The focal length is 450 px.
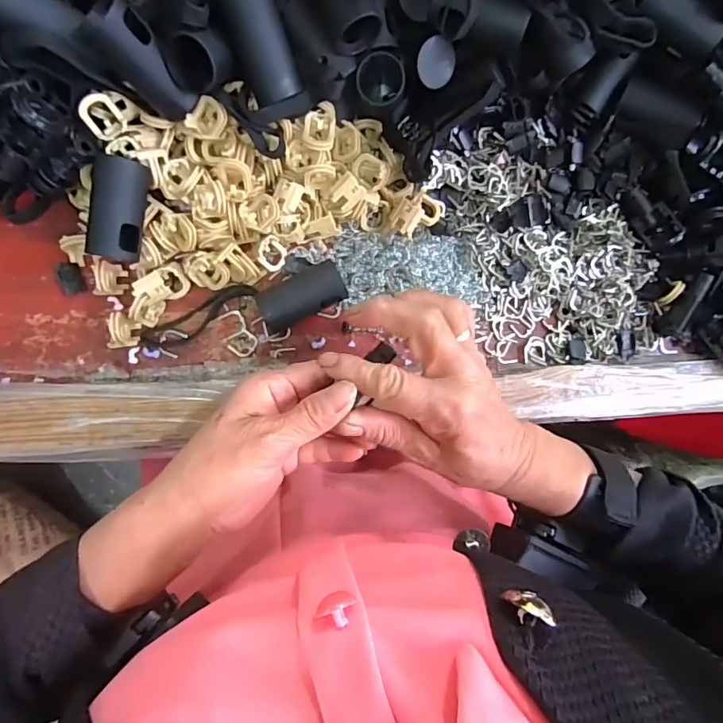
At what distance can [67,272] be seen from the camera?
0.313 meters

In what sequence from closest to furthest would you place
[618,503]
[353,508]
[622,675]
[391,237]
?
1. [622,675]
2. [618,503]
3. [353,508]
4. [391,237]

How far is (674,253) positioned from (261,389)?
34.6cm

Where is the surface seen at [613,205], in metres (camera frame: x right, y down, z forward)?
(0.208, -0.129, 0.373)

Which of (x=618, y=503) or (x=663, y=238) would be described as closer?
(x=618, y=503)

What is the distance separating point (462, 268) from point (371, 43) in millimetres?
162

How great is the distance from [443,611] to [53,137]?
12.63 inches

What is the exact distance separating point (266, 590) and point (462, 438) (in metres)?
0.119

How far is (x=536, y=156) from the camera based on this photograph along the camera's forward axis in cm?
36.1

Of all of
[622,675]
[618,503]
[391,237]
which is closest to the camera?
[622,675]

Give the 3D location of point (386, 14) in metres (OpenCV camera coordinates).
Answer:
(0.016, -0.223, 0.291)

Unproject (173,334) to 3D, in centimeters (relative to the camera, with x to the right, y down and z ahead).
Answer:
(-13.6, -2.0, 32.7)

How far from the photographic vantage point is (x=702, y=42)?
1.030 ft

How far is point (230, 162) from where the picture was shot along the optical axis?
0.298 meters

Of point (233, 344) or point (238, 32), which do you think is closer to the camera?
point (238, 32)

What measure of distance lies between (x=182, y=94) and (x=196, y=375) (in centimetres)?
18.1

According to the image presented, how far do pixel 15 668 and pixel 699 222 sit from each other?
0.500 metres

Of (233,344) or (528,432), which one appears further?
(233,344)

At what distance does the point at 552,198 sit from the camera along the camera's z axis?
0.367 meters

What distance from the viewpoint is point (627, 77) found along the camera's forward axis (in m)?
0.341

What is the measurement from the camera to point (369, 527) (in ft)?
0.973

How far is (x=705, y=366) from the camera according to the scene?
1.243 ft

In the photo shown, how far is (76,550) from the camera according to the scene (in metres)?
0.212
